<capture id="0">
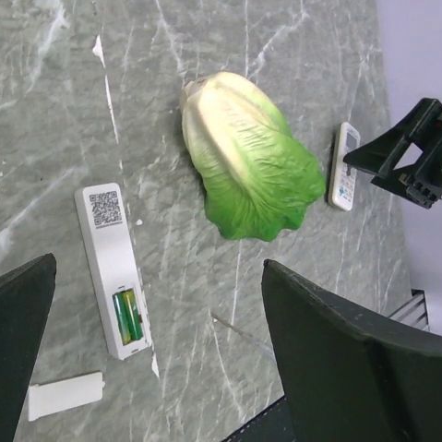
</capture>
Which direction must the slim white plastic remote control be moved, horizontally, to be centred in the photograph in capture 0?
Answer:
right
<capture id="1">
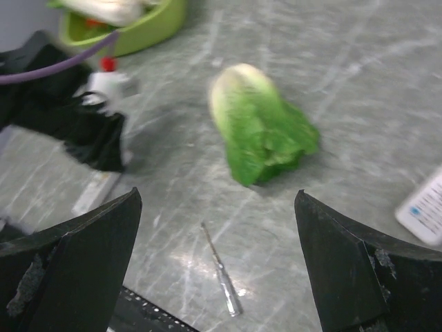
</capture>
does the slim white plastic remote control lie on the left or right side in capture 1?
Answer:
right
